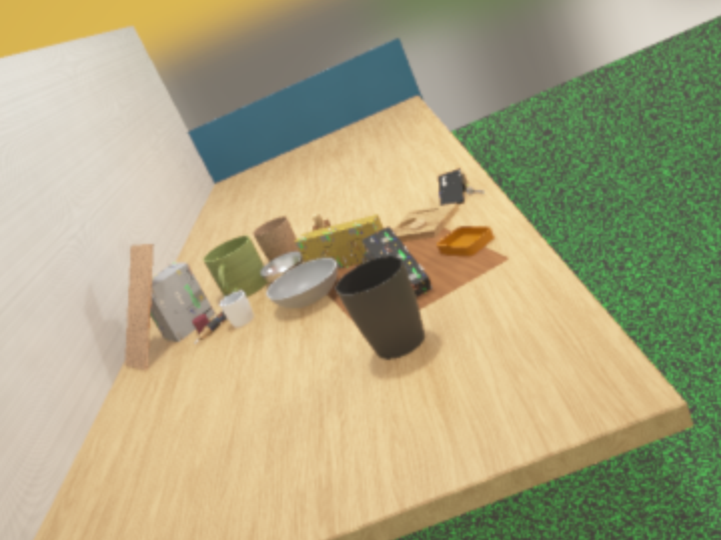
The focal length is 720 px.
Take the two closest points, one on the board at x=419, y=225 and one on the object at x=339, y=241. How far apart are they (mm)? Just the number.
23
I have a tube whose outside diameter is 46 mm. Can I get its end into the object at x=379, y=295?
yes
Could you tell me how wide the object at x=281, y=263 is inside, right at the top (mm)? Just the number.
85
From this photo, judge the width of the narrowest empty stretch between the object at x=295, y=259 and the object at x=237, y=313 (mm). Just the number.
73
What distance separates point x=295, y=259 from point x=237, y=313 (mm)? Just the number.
195
